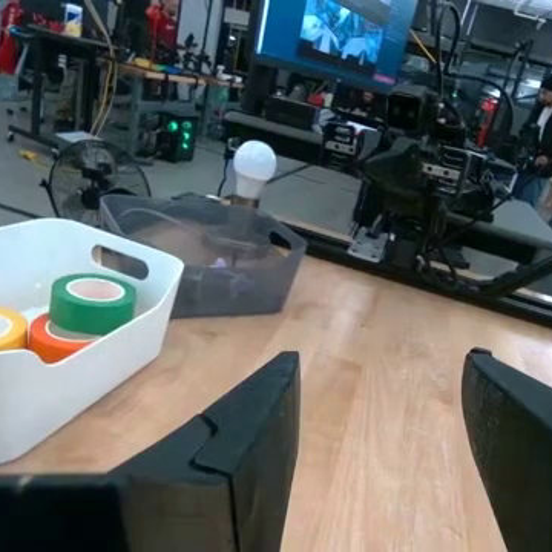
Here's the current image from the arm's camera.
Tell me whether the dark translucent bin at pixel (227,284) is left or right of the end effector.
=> Going by the photo, left.
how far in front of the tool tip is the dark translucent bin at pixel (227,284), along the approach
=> Close to 363 millimeters.
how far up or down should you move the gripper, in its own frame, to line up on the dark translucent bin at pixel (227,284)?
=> You'd move 115 millimeters down.
